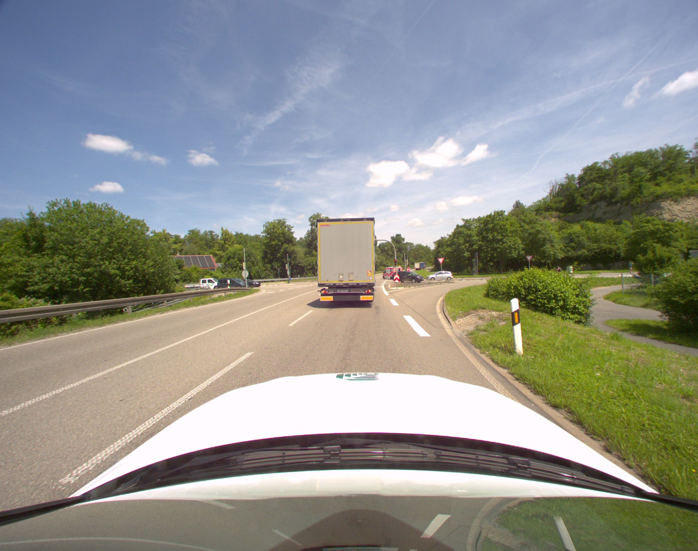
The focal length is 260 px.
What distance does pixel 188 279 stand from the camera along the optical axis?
5551 cm

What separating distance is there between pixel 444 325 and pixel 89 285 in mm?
21419

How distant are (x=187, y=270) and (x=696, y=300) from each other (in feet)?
218

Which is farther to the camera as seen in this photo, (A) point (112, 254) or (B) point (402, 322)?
(A) point (112, 254)

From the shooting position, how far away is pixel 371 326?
751 centimetres

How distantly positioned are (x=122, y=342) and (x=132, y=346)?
779 mm

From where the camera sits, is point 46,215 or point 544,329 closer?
point 544,329

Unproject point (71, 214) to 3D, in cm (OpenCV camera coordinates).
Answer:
(-1905, -394, 1760)

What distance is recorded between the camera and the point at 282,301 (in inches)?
599

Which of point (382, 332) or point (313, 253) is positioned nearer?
point (382, 332)

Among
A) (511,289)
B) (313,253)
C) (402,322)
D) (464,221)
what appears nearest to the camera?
(402,322)

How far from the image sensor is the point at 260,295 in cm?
2054

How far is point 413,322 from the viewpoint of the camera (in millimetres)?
8001

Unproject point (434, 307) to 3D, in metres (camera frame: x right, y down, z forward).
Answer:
(3.53, 1.43, 11.41)

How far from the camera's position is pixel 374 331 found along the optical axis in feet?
22.8

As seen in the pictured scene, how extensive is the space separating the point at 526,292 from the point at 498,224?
161 ft

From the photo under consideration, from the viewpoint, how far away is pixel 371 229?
11502mm

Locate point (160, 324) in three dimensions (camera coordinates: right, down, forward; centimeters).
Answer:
(-632, 163, 854)

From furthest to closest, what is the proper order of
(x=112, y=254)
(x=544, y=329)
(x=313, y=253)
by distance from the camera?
1. (x=313, y=253)
2. (x=112, y=254)
3. (x=544, y=329)

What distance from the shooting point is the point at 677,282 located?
11029 millimetres

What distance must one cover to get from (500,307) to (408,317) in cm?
333

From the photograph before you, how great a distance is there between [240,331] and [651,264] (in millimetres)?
34652

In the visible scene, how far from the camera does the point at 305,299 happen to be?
16173 millimetres
